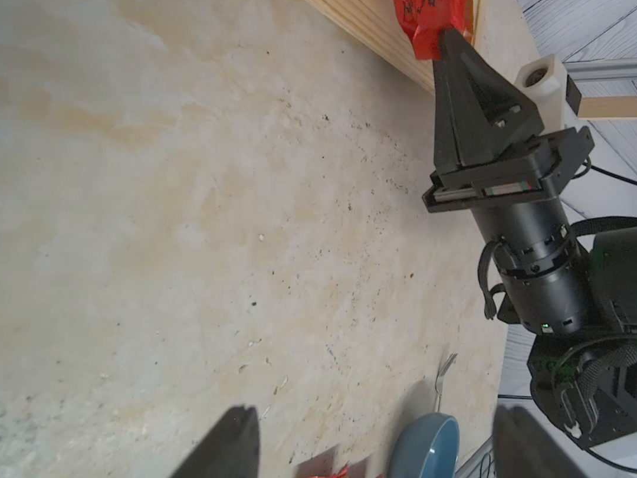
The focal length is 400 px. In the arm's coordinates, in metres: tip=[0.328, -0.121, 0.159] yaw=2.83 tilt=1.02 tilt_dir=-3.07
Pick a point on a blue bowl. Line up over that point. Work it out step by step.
Blue bowl: at (424, 453)
Where the gripper would land: (92, 288)
Offset right in the picture: about 0.268 m
Offset up in the picture: about -0.245 m
Picture right, in the arm's axes = (cos(yaw), sin(yaw)) = (cos(2.83), sin(2.83)) = (-0.952, 0.307)
Picture up, in the arm's axes = (-sin(yaw), cos(yaw)) = (-0.307, -0.952)
Move = offset right * picture right + offset up * picture up = 0.268 * (-0.952, 0.307) + (-0.245) * (-0.307, -0.952) = (-0.180, 0.316) m
Target = tip + move = (0.328, -0.121) + (-0.180, 0.316) = (0.148, 0.195) m
Distance to move = sqrt((-0.180)^2 + 0.316^2) = 0.364 m
Already lined up (within 0.02 m)? 0.364 >= 0.02, so no
